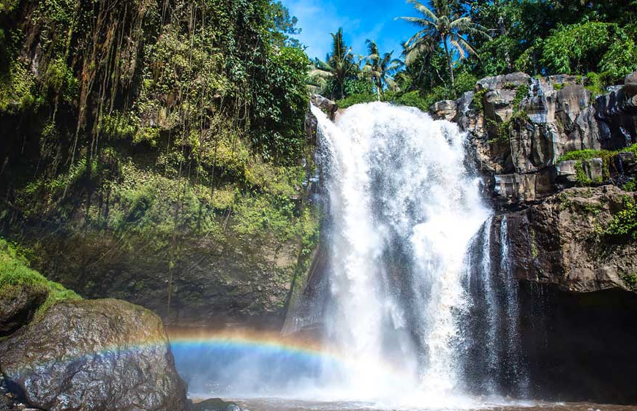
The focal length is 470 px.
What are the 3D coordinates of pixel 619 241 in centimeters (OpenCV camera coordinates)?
(714, 86, 1137)

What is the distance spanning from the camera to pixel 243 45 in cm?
1364

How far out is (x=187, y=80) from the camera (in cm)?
1243

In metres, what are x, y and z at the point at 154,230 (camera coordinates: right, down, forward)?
(-4.04, 0.62, 11.53)

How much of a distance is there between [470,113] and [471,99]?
0.63m

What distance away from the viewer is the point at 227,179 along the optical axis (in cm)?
1272

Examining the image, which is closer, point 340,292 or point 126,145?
point 126,145

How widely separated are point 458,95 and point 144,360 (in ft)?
73.2

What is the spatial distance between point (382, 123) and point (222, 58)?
23.6 feet

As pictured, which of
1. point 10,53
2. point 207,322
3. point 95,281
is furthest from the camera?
point 207,322

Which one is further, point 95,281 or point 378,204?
point 378,204

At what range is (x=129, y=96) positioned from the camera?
449 inches

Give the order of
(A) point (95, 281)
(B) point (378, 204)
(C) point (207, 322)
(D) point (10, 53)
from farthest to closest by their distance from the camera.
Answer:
(B) point (378, 204) > (C) point (207, 322) > (A) point (95, 281) > (D) point (10, 53)

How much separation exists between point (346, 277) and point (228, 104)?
6.28 meters

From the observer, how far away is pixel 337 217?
49.6ft

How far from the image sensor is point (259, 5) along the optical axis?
45.9 ft

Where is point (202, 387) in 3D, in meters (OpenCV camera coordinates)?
(-3.49, 5.48, 13.98)

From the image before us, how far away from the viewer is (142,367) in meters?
8.21

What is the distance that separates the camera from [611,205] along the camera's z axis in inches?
457

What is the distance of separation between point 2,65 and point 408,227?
471 inches

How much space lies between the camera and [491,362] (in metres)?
12.8

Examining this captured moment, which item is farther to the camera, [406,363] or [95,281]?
[406,363]

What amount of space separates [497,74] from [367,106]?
1147 cm
